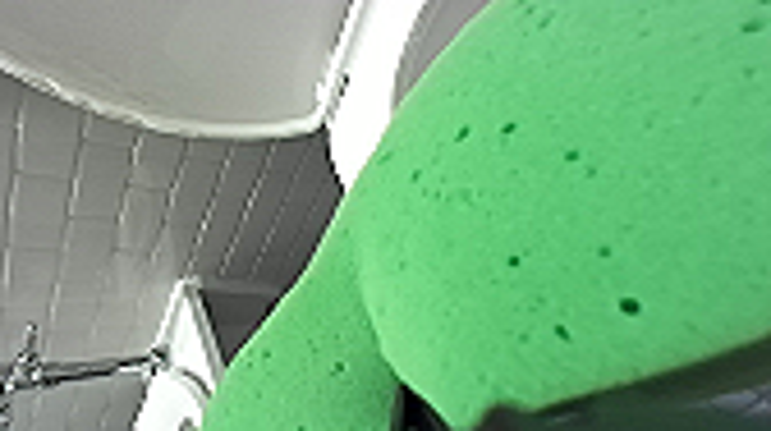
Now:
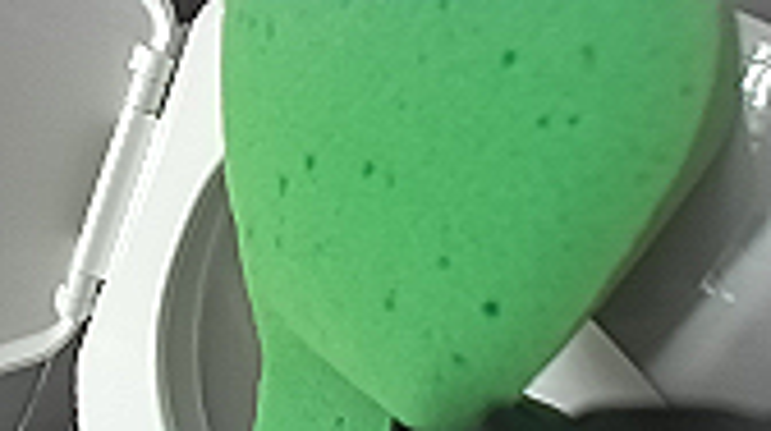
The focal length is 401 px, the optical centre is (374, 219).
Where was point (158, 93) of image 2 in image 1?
out of view
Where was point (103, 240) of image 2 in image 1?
[350, 47]
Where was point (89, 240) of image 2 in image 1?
[345, 48]
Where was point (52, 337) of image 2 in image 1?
[313, 117]
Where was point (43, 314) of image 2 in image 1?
[307, 101]
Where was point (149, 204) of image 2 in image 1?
[384, 18]
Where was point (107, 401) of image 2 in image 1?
[357, 144]
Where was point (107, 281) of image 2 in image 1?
[351, 76]
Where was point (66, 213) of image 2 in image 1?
[328, 30]
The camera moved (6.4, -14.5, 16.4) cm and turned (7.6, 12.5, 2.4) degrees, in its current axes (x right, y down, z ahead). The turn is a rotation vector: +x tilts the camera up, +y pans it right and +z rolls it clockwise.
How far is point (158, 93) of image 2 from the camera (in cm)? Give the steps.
Same point in image 1: out of view, so can't triangulate
Estimated depth ≈ 27.8 cm
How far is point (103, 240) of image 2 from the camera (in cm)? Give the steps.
Same point in image 1: (350, 47)
Lens distortion: small
With the camera's turn undone = (350, 47) rotated by (-7.6, -12.5, -2.4) degrees = (257, 105)
Parallax in x = 257 - 103 = 154 px
Pixels from centre = 257 - 374 = -117 px
Depth = (focal length * move right - pixels from centre * move ahead) / parallax = (401 * 6.4 - (-117) * 16.4) / 154 = (2566.4 - (-1918.8)) / 154 = 4485.2 / 154 = 29.1 cm
